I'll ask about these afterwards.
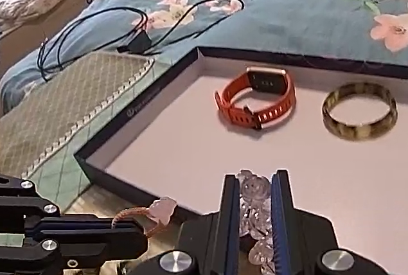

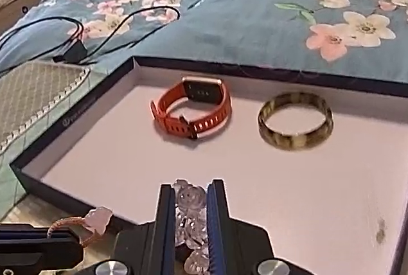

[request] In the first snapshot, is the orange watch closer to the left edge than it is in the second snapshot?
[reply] no
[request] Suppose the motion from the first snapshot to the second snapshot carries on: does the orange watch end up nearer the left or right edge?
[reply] left
